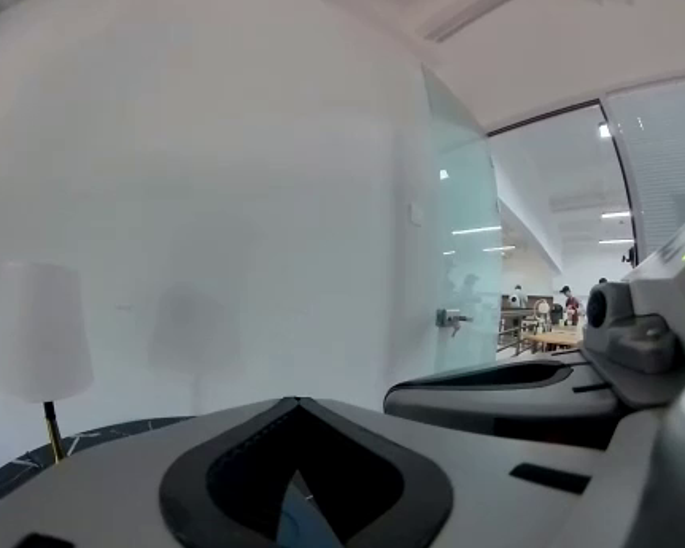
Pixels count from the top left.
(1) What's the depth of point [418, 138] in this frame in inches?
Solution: From the lens, point [418, 138] is about 45.0 inches away.
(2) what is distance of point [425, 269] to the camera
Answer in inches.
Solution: Along the camera's viewing axis, point [425, 269] is 43.7 inches out.
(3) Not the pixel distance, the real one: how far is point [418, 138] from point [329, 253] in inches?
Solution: Straight-line distance, point [418, 138] to point [329, 253]: 33.0 inches.
